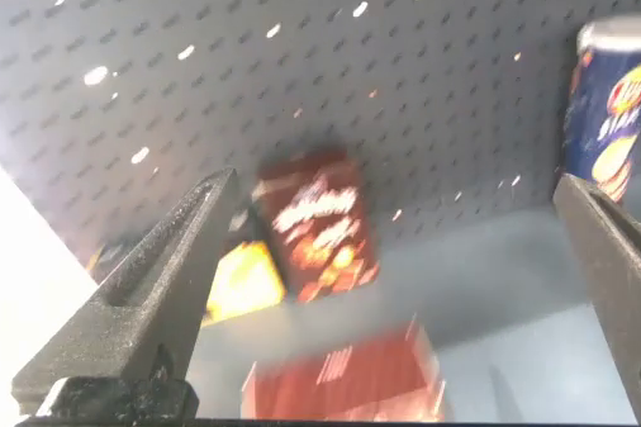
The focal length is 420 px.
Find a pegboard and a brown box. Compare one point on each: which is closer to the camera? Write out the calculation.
Pegboard: pixel (148, 79), depth ≈ 32.6 cm
Brown box: pixel (308, 189), depth ≈ 36.0 cm
Depths: 32.6 < 36.0
Closer: pegboard
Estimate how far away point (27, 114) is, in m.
0.320
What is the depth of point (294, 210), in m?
0.368
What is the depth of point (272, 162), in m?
0.392
